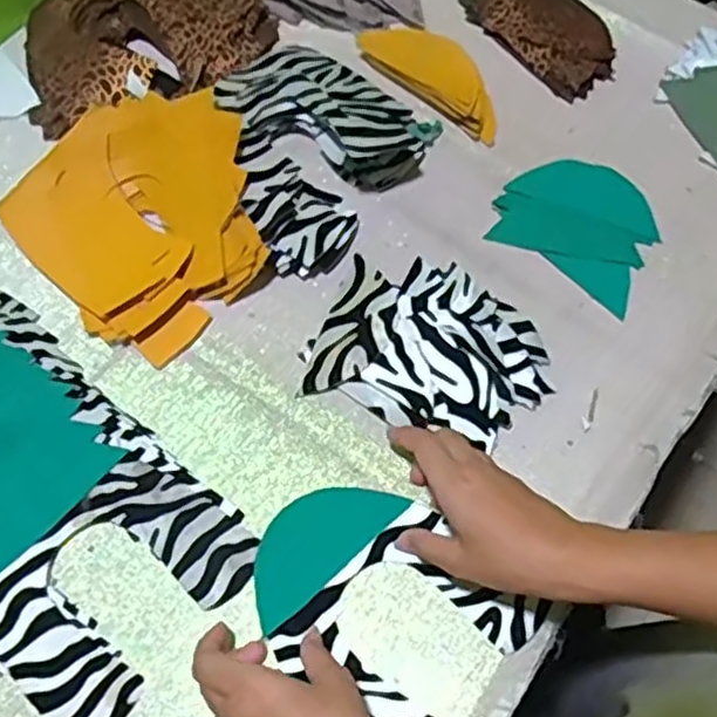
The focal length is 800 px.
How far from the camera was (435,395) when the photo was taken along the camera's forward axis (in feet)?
1.723

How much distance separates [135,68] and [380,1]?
212mm

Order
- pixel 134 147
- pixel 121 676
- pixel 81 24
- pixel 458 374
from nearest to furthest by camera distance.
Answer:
1. pixel 121 676
2. pixel 458 374
3. pixel 134 147
4. pixel 81 24

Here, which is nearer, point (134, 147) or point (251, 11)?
point (134, 147)

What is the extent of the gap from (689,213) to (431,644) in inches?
14.72

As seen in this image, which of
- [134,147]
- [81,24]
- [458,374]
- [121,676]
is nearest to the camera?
[121,676]

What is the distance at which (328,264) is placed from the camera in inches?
22.80

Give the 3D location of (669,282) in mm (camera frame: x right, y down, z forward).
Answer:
(230, -56, 586)

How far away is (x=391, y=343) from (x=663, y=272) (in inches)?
8.54

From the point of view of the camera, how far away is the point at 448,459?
462mm

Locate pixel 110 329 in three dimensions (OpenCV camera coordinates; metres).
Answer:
(-0.171, -0.020, 0.552)

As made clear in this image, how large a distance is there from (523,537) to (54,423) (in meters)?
0.307

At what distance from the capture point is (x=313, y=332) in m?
0.564

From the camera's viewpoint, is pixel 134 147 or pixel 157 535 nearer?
pixel 157 535

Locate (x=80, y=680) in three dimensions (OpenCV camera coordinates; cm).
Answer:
(-16.2, 18.7, 46.3)

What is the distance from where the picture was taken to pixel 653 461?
0.529m

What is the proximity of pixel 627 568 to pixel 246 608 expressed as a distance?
0.228 metres

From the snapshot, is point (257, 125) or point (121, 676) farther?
point (257, 125)

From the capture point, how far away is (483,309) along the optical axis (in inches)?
21.72

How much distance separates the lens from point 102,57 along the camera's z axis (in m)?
0.620

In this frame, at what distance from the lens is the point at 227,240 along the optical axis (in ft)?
1.815

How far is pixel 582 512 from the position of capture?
0.526 m

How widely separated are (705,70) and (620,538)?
41.8 centimetres
